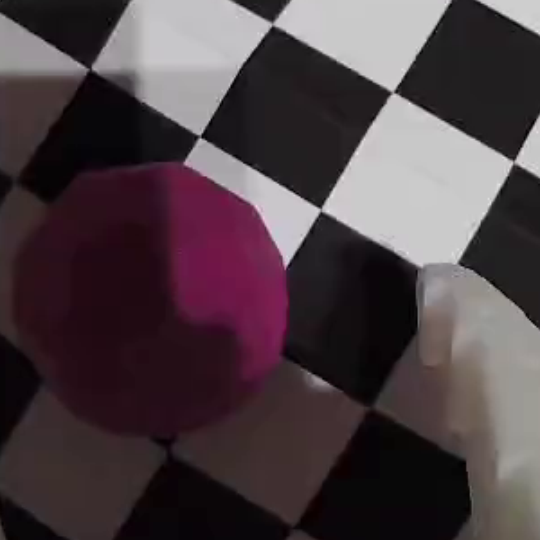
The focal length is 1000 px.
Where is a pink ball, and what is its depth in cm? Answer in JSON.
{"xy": [150, 296], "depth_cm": 10.5}
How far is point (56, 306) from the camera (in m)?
0.106
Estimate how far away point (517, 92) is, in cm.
14.3
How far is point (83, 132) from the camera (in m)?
0.141
